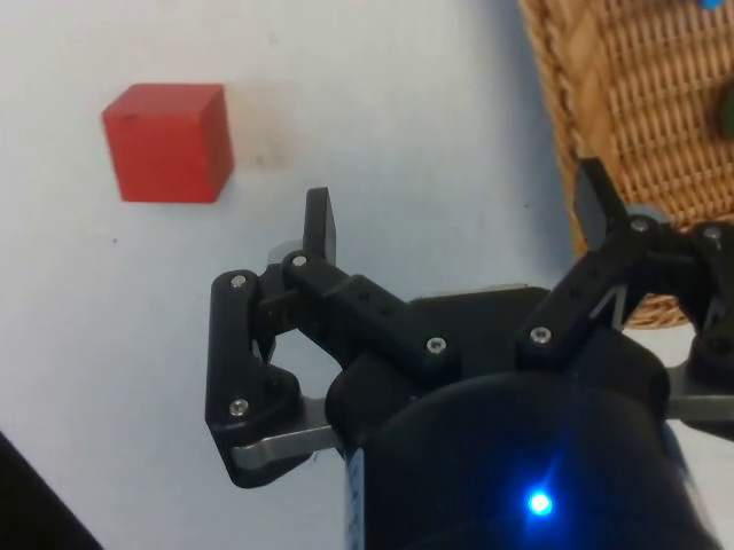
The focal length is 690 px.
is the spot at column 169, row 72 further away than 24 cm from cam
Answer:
yes
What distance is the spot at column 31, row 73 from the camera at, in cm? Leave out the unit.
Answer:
38.5
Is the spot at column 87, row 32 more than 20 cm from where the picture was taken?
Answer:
yes
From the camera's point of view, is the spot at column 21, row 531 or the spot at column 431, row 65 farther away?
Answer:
spot at column 21, row 531
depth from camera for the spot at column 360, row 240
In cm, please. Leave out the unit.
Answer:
43.0
